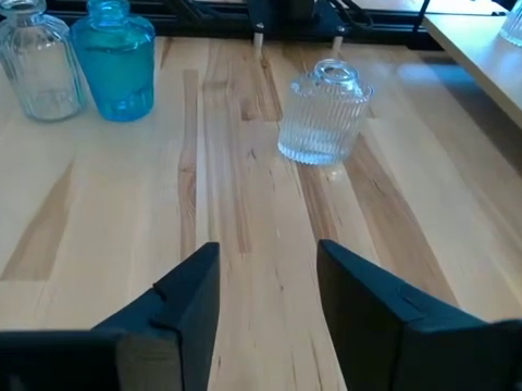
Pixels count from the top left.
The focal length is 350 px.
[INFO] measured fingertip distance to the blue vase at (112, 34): 26 cm
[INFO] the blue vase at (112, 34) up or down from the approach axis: up
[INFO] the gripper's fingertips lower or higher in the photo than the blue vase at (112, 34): lower
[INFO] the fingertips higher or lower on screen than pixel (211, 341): higher
